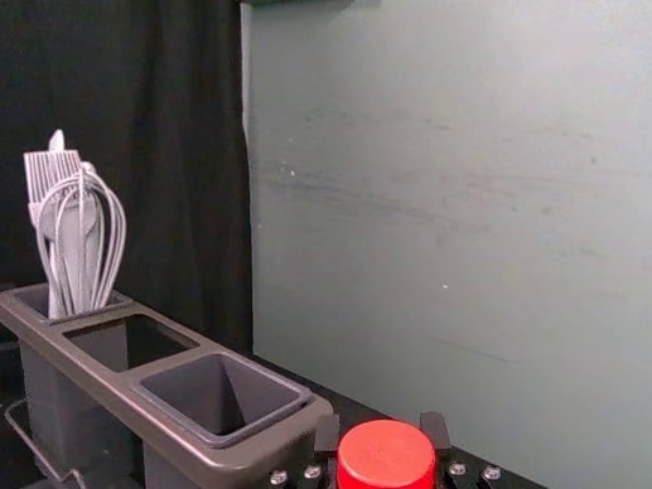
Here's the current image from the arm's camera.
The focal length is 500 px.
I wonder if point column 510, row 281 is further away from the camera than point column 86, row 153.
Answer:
No
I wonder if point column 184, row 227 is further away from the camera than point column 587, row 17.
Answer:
Yes
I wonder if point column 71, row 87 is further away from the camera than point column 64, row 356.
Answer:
Yes
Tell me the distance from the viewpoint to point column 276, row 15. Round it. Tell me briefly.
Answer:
Along the camera's viewing axis, point column 276, row 15 is 84 cm out.
